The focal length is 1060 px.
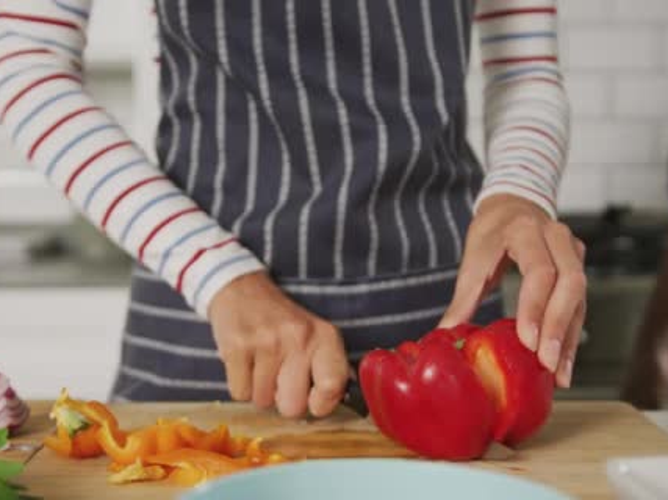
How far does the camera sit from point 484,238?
822 mm

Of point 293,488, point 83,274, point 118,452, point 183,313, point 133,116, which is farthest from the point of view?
point 133,116

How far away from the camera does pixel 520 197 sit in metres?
0.85

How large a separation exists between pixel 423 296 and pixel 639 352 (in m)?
0.53

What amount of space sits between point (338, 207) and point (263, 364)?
0.20m

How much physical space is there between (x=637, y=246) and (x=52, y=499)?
143cm

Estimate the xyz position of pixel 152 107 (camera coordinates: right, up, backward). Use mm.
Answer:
(-355, 280, -2077)

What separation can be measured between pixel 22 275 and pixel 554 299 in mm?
1312

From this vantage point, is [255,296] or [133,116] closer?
[255,296]

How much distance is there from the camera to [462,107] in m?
1.01

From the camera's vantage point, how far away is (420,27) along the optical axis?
95cm

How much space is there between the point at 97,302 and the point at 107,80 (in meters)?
0.74

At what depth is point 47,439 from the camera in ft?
2.35

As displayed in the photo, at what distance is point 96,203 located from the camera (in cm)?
82

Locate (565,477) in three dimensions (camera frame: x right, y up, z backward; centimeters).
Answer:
(15, -15, -69)

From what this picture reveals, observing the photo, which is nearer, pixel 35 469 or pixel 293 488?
pixel 293 488

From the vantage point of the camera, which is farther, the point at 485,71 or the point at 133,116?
the point at 133,116

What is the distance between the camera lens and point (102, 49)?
6.83 ft

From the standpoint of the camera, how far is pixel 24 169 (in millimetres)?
2407

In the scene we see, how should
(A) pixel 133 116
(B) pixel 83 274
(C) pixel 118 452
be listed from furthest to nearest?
(A) pixel 133 116 → (B) pixel 83 274 → (C) pixel 118 452

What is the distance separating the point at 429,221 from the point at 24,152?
1.16 feet

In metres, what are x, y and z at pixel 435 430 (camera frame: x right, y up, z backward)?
(0.07, -0.12, -0.70)

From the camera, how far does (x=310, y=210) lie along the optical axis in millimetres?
915
